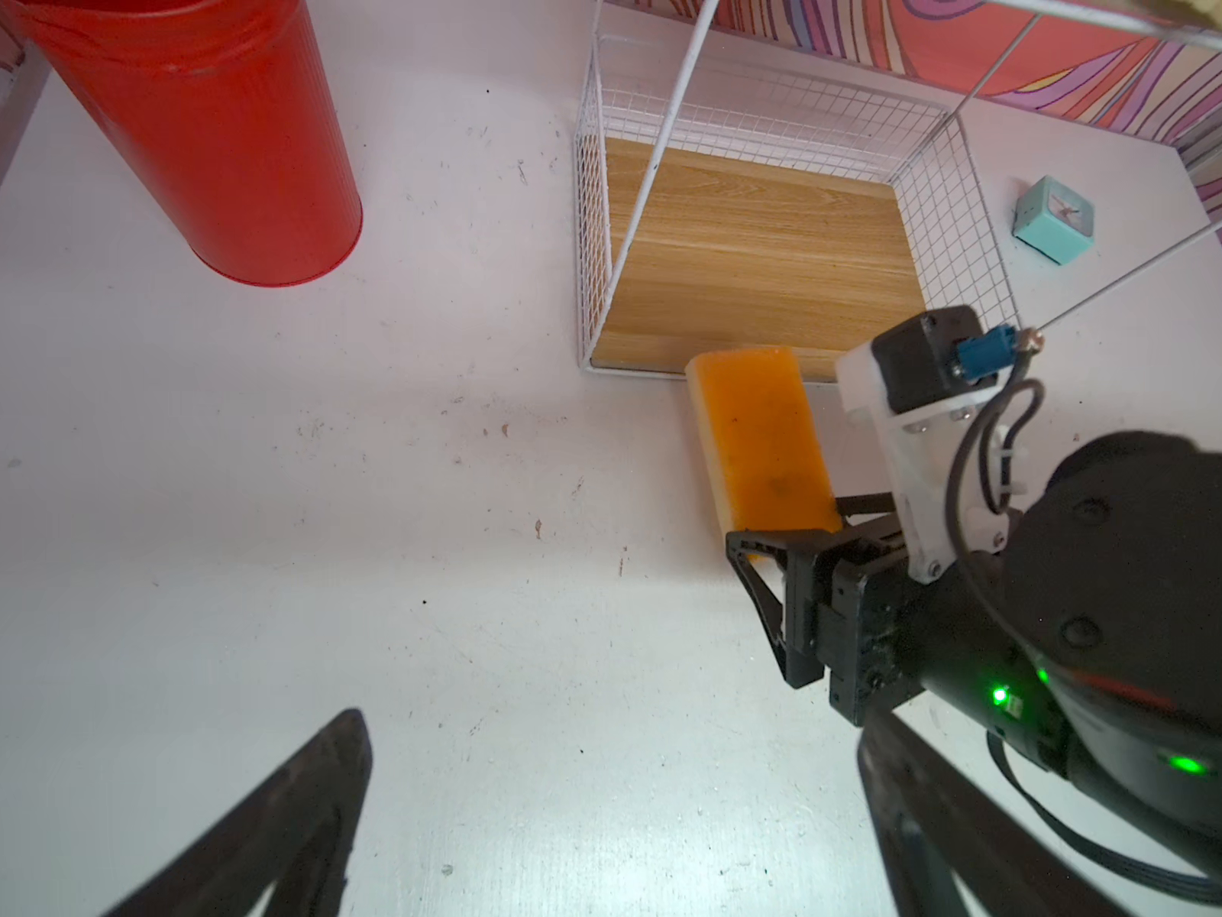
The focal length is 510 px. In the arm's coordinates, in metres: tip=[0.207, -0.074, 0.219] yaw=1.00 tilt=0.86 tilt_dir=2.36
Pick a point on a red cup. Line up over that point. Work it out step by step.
Red cup: at (198, 84)
Where the gripper would land: (518, 690)
Error right in the image ~ -0.155 m
Error up in the image ~ 0.223 m
Image right, in the arm's axes = (cos(yaw), sin(yaw)) = (cos(1.00), sin(1.00)) = (0.540, 0.841)
Image up, in the arm's axes = (-sin(yaw), cos(yaw)) = (-0.841, 0.540)
Move = error right * image right + error up * image up = -0.155 * (0.540, 0.841) + 0.223 * (-0.841, 0.540) = (-0.271, -0.010) m
Target = tip + move = (0.207, -0.074) + (-0.271, -0.010) = (-0.064, -0.084) m
Length of the move = sqrt((-0.271)**2 + (-0.010)**2) = 0.271 m
Lined up before moving (within 0.02 m)? 0.271 >= 0.02, so no
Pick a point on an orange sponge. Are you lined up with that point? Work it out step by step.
Orange sponge: at (754, 412)
Where the gripper would land: (518, 690)
Error right in the image ~ 0.121 m
Error up in the image ~ 0.141 m
Image right, in the arm's axes = (cos(yaw), sin(yaw)) = (cos(1.00), sin(1.00)) = (0.540, 0.841)
Image up, in the arm's axes = (-sin(yaw), cos(yaw)) = (-0.841, 0.540)
Move = error right * image right + error up * image up = 0.121 * (0.540, 0.841) + 0.141 * (-0.841, 0.540) = (-0.053, 0.178) m
Target = tip + move = (0.207, -0.074) + (-0.053, 0.178) = (0.154, 0.104) m
Length of the move = sqrt((-0.053)**2 + 0.178**2) = 0.186 m
Lined up (within 0.02 m)? 0.186 >= 0.02, so no
